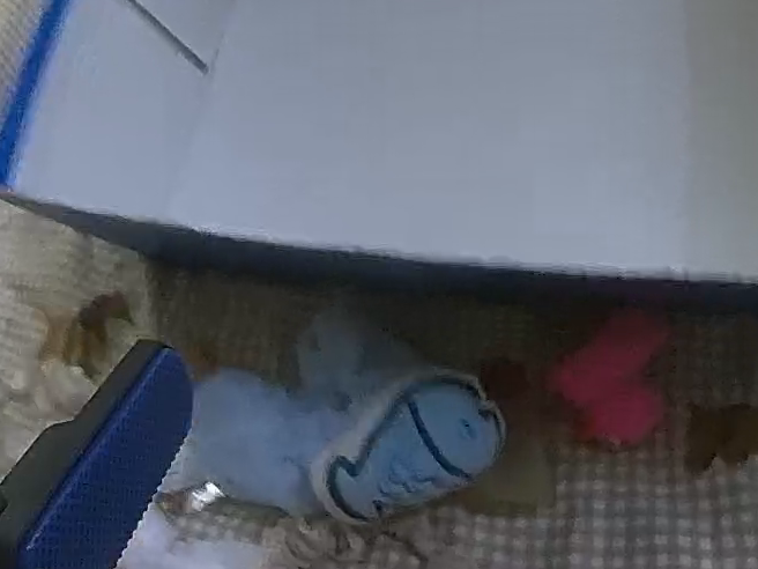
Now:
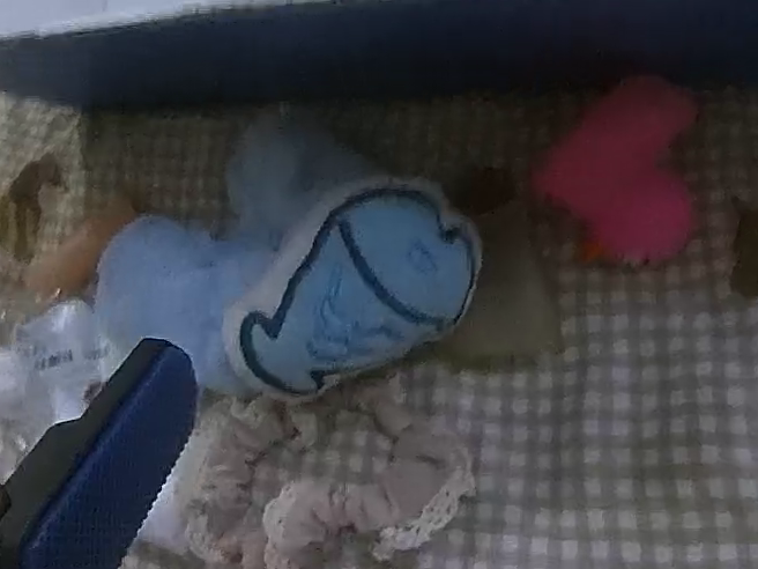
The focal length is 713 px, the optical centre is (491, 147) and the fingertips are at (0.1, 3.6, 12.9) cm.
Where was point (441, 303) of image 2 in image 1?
[474, 462]
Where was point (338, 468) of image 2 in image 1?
out of view
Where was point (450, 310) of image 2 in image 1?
[478, 468]
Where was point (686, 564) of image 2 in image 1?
out of view
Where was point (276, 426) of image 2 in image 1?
[331, 542]
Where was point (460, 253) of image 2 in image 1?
[491, 428]
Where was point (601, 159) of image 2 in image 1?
[596, 371]
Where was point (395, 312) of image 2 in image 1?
[442, 467]
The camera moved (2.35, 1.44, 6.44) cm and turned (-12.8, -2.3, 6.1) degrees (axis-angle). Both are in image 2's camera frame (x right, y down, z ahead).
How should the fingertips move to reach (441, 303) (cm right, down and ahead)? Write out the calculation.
Match in image 1: (474, 462)
Lens distortion: significant, but it mostly cancels in the depth
With the camera's turn undone = (474, 462) rotated by (12.8, 2.3, -6.1) degrees = (526, 285)
Shift in x = 526 - 441 = 85 px
Pixels from centre = 526 - 491 = 35 px
Depth = (focal length * move right - pixels from centre * move ahead) / shift = (713 * 2.35 - 35 * 6.44) / 85 = (1675.55 - 225.4) / 85 = 1450.15 / 85 = 17.1 cm
Right of the camera = (x - centre x) * depth / focal length = (441 - 491) * 17.1 / 713 = -1.2 cm
Down from the camera = (y - centre y) * depth / focal length = (303 - 147) * 17.1 / 713 = 3.7 cm
Offset = (right, down, depth) - fingertips = (-1.2, 3.7, 17.1) - (0.1, 3.6, 12.9) = (-1.3, 0.1, 4.2) cm
Would closing now pinch that exact spot? no
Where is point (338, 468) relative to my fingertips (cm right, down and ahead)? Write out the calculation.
Match in image 1: out of view, so can't triangulate
Depth by eye ~ 17.2 cm
Right of the camera ~ -4.1 cm
Down from the camera ~ 8.5 cm
Offset = (right, down, depth) - fingertips = (-4.1, 8.5, 17.2) - (0.1, 3.6, 12.9) = (-4.2, 4.9, 4.3) cm
Would closing now pinch that exact spot? no
